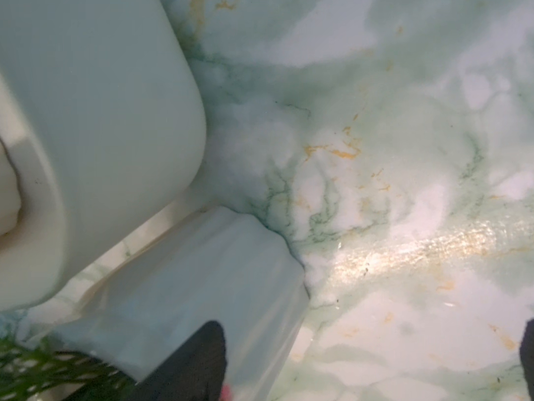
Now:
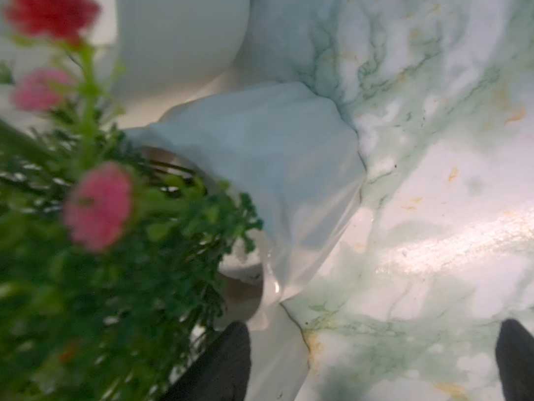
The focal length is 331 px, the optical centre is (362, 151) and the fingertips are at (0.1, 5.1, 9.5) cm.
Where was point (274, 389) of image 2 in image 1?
out of view
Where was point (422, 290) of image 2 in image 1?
[352, 399]
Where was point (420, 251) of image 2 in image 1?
[353, 369]
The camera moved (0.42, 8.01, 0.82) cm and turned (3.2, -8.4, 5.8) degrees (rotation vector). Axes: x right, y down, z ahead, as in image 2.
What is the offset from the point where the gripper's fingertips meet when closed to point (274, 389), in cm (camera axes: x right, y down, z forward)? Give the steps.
Same point in image 1: out of view, so can't triangulate
Depth by eye ~ 20.0 cm
Right of the camera ~ -5.4 cm
Down from the camera ~ 13.5 cm
From the fingertips = (right, down, depth) - fingertips = (-5.4, 13.5, 20.0) - (0.1, 5.1, 9.5) = (-5.5, 8.4, 10.5) cm
Between the fingers? no
